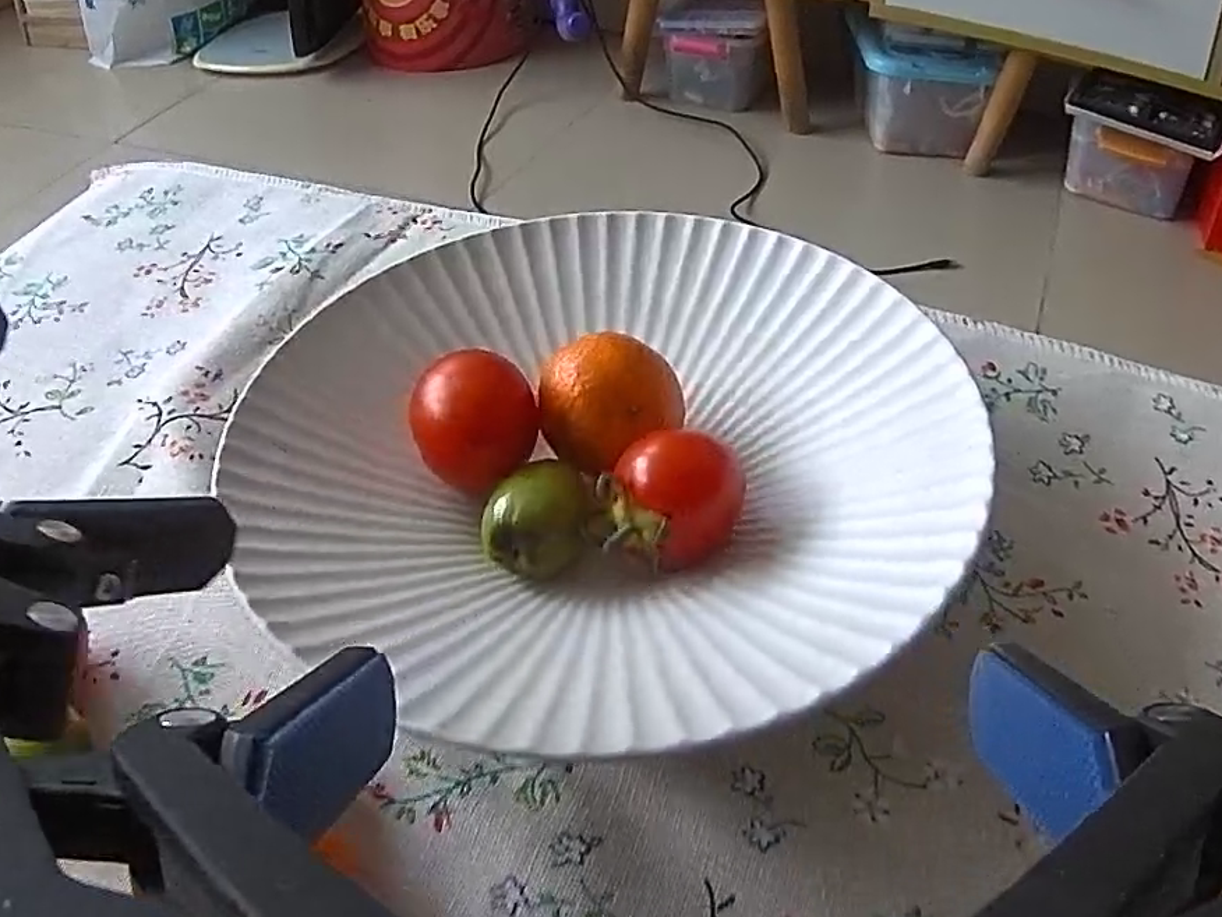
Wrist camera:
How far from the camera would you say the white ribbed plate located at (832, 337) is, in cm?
32.0 centimeters.
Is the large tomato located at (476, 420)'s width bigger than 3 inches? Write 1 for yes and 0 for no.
0
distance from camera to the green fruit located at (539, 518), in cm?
26.9 centimeters.
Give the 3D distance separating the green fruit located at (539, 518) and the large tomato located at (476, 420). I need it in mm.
33 millimeters.
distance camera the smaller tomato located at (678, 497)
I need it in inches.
10.5 inches.
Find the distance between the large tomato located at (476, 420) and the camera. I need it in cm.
27.9 centimeters.
